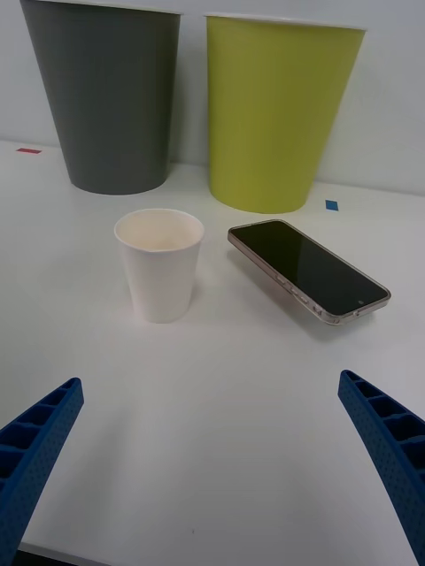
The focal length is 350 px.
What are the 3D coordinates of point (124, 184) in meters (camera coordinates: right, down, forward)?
(-0.130, -0.150, 0.521)

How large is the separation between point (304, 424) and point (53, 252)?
1.024 ft

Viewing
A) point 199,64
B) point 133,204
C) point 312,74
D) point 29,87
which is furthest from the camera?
point 29,87

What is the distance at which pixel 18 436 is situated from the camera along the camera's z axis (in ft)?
0.380

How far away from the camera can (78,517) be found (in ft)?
0.608

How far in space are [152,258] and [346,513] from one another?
0.202 meters

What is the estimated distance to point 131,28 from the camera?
1.294 ft

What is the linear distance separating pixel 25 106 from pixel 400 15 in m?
0.645

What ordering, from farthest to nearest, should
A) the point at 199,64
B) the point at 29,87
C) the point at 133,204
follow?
the point at 29,87
the point at 199,64
the point at 133,204

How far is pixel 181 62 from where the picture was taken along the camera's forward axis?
560 mm

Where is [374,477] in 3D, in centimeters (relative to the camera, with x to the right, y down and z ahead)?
(10.1, 12.1, 21.4)

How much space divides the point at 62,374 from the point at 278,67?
38.6cm

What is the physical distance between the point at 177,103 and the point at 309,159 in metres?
0.269

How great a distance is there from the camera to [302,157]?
1.544 feet

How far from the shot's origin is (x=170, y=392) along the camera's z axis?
0.831 ft

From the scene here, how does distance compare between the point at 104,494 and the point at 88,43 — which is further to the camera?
the point at 88,43

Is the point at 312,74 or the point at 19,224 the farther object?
the point at 19,224

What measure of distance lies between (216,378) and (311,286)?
0.117 meters

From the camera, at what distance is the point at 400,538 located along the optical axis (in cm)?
19.0

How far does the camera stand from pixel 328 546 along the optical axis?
0.600ft

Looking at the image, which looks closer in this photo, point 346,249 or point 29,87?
point 346,249

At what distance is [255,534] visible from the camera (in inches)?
7.30

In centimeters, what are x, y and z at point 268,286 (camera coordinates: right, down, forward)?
(6.0, 0.3, 36.6)
